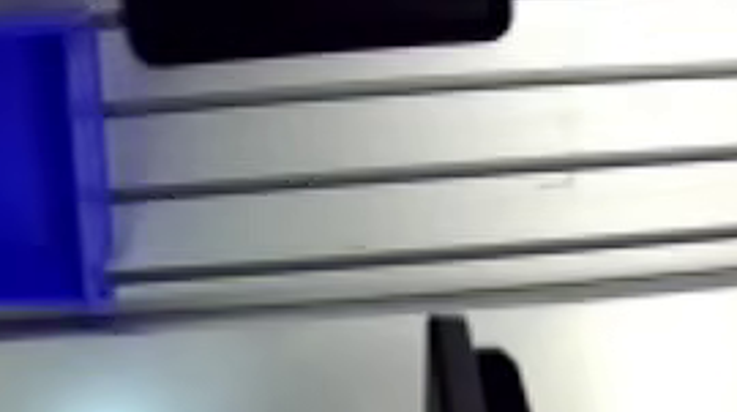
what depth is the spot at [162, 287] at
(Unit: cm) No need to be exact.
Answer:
60 centimeters.
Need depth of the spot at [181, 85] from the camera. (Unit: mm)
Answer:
Roughly 563 millimeters.
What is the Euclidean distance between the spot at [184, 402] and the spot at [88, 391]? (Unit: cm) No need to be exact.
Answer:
It comes to 6 centimeters.
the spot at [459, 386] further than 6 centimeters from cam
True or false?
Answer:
true
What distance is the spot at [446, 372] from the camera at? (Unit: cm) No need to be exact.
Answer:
The spot at [446, 372] sits about 14 centimeters away.
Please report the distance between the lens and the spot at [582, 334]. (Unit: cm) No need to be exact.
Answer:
It's 60 centimeters away.
